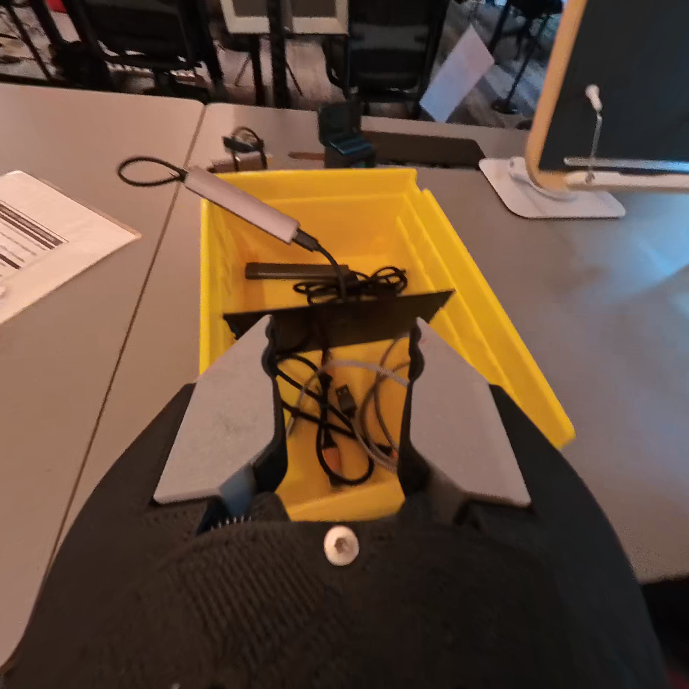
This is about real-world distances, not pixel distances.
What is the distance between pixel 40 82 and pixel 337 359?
275.9 cm

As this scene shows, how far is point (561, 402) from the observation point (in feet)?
0.99

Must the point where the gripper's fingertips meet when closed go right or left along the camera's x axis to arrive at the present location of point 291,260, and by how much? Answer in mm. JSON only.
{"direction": "left", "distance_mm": 65}

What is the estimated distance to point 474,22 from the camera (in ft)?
13.25

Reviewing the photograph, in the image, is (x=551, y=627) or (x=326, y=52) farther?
(x=326, y=52)

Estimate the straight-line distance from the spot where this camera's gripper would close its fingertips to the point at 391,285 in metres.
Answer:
0.19

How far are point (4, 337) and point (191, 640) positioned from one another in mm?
381

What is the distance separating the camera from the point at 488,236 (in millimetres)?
430

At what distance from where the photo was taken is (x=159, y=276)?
1.075 feet

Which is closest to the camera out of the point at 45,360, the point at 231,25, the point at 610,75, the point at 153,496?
the point at 153,496

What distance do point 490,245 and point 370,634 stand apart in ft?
1.54

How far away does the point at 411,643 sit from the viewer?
4.0 centimetres

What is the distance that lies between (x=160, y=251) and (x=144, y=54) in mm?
2057

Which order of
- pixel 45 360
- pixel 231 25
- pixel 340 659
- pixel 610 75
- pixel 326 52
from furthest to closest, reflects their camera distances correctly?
pixel 326 52 → pixel 231 25 → pixel 610 75 → pixel 45 360 → pixel 340 659

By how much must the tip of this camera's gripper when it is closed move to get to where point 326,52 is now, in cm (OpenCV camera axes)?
(-9.4, -150.2, 134.8)

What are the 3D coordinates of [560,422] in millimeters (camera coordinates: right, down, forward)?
(132, 48, 176)

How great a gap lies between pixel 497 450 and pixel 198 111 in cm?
70.4

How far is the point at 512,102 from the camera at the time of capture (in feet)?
9.01

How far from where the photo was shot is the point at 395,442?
0.852ft

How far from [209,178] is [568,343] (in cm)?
41.9

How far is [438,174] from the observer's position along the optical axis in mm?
503

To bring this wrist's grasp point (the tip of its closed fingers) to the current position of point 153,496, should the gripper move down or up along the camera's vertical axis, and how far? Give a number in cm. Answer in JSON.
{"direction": "down", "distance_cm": 4.7}

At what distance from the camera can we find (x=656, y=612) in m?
0.30

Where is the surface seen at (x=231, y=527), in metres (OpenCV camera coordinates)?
(-0.020, 0.033, 0.052)

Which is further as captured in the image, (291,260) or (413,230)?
(291,260)

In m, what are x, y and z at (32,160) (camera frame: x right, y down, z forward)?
(-0.436, -0.257, 0.404)

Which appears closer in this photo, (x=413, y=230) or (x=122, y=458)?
(x=122, y=458)
